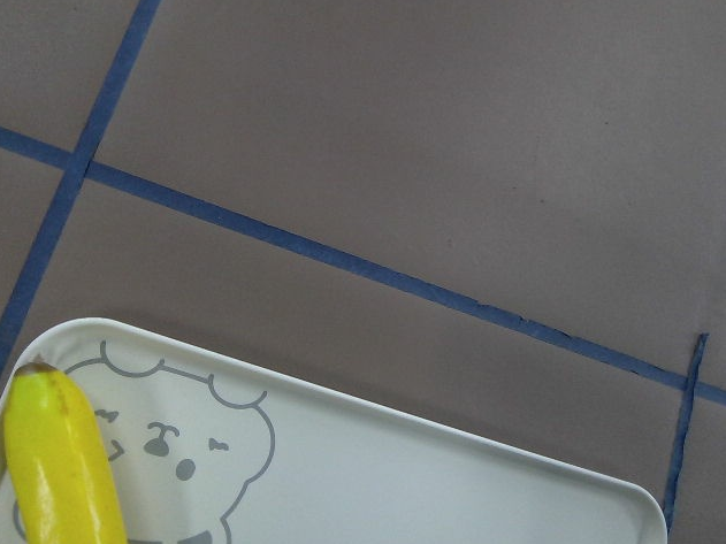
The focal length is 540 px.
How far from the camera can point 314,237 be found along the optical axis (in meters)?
0.30

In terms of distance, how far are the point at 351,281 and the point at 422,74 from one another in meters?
0.14

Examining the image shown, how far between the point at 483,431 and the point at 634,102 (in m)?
0.25

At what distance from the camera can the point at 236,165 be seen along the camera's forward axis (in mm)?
290

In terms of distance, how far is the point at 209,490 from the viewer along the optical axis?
265mm

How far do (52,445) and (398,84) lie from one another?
0.26m

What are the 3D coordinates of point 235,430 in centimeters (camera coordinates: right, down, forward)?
(-6.5, 8.1, 27.1)

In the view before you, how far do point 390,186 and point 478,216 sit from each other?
5.8cm

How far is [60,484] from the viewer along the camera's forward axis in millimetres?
219

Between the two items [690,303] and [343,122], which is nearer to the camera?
[343,122]

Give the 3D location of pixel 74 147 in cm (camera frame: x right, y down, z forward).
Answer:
(-14.5, -6.2, 26.8)

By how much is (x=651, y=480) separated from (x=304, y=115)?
31.6 centimetres

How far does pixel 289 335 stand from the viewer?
0.29 m

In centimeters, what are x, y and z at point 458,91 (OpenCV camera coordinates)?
(5.9, -11.2, 33.3)

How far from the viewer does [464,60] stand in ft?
1.10

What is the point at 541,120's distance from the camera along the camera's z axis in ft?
1.14

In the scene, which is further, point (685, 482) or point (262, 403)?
point (685, 482)

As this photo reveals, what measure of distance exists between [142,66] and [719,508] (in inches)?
17.80

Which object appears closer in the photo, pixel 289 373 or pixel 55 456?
pixel 55 456

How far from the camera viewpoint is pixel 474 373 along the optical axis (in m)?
0.32

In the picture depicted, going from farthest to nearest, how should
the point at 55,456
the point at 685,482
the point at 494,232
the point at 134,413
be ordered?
the point at 685,482, the point at 494,232, the point at 134,413, the point at 55,456

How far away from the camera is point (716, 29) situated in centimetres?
40.2

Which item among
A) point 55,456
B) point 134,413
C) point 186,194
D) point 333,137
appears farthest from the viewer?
point 333,137
